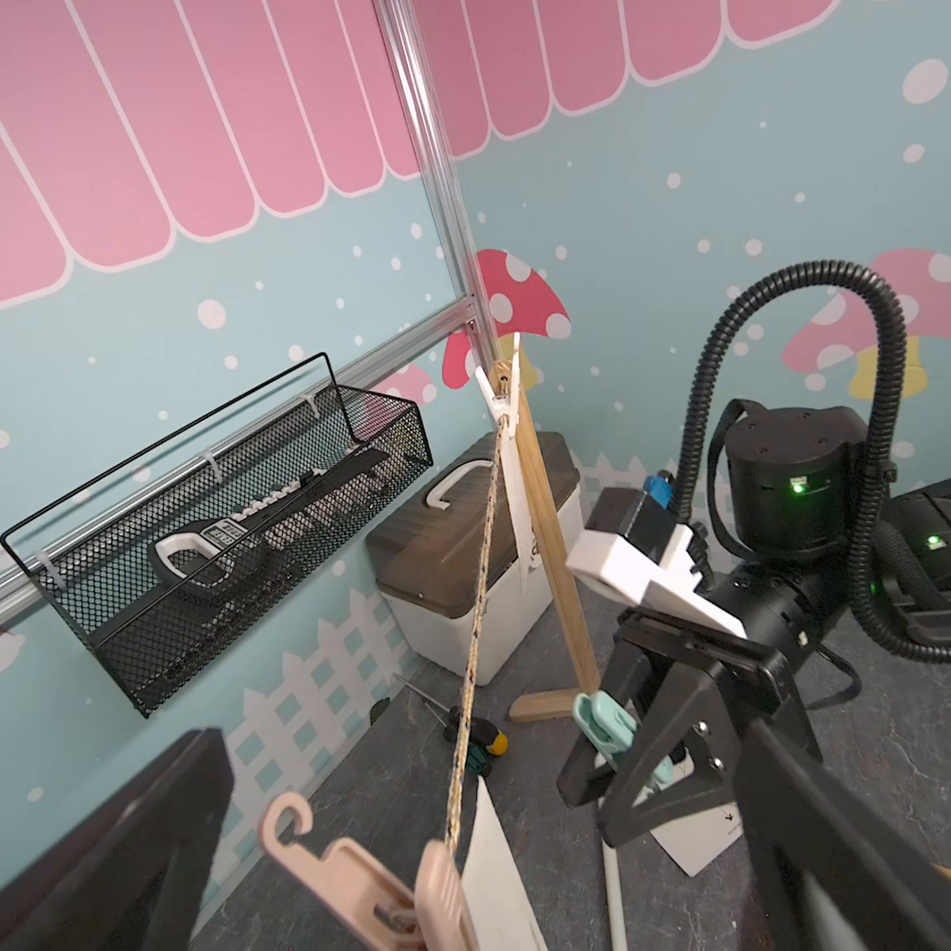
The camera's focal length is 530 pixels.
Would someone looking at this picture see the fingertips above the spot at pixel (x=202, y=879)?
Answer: yes
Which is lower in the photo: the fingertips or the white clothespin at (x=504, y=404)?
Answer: the fingertips
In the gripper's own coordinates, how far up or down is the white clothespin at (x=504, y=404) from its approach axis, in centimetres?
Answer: 5.8 centimetres down
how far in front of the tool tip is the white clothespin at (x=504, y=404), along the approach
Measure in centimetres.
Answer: ~31.5 centimetres
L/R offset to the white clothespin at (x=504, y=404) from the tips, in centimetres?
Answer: 2.1 centimetres right
